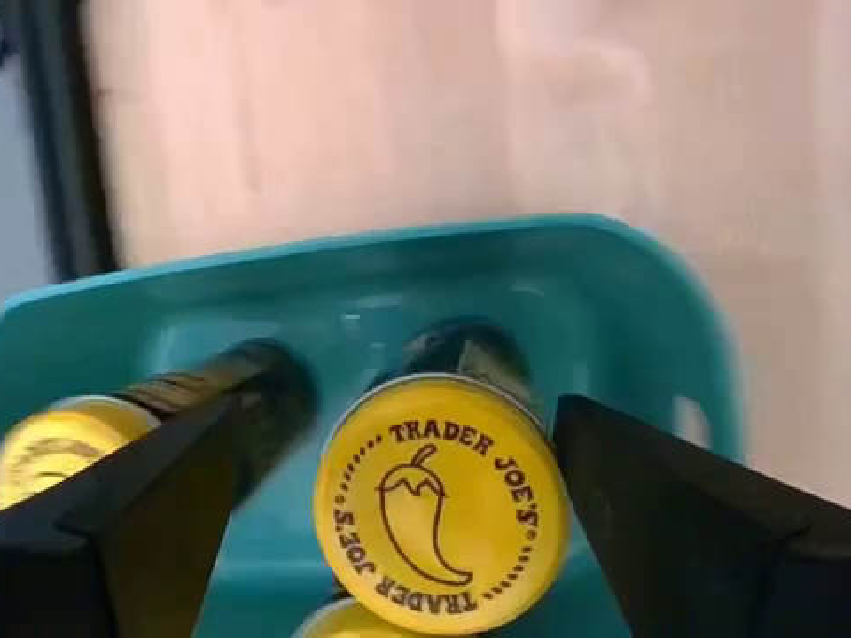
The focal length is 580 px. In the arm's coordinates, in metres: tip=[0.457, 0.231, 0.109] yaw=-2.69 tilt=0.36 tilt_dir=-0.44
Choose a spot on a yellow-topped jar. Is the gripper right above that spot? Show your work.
Yellow-topped jar: at (442, 511)
Spot straight below the gripper: (403, 424)
Offset right in the image ~ 0.009 m
Offset up in the image ~ -0.014 m
Image right, in the arm's axes = (cos(yaw), sin(yaw)) = (cos(-2.69), sin(-2.69)) = (-0.900, -0.436)
Image up, in the arm's axes = (-sin(yaw), cos(yaw)) = (0.436, -0.900)
Move = offset right * image right + offset up * image up = 0.009 * (-0.900, -0.436) + (-0.014) * (0.436, -0.900) = (-0.014, 0.009) m
Target = tip + move = (0.457, 0.231) + (-0.014, 0.009) = (0.443, 0.240) m
Length of the move = sqrt((-0.014)**2 + 0.009**2) = 0.017 m
Lined up (within 0.02 m)? 0.017 < 0.02, so yes
